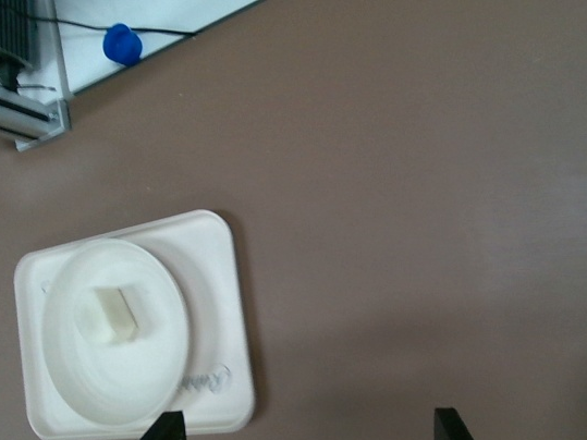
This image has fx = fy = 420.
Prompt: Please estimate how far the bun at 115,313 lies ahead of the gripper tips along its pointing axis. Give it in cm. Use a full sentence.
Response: Only counting the approach direction, the bun at 115,313 is forward of the fingertip plane by 29.7 centimetres.

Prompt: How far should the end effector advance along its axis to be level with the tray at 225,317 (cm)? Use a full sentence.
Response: The remaining forward travel before the fingers are even with the tray at 225,317 is 25.6 centimetres.

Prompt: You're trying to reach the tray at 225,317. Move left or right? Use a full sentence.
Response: The lateral correction needed for the tray at 225,317 is to the left.

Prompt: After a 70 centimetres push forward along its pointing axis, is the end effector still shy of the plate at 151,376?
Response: no

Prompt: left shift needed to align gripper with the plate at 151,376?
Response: yes

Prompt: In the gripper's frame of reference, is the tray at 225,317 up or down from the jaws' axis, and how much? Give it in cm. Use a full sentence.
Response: For the arm to point straight at the tray at 225,317, its up/down shift in the tool frame is 2.4 centimetres down.

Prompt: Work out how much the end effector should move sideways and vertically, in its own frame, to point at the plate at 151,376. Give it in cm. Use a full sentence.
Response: In gripper coordinates, pointing the fingers straight at the plate at 151,376 calls for a shift of 18.6 centimetres to the left and 9.4 centimetres down.

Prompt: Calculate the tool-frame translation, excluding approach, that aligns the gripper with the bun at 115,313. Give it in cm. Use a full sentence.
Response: The in-plane displacement from the gripper axis to the bun at 115,313 amounts to 23.0 centimetres to the left and 2.9 centimetres down.

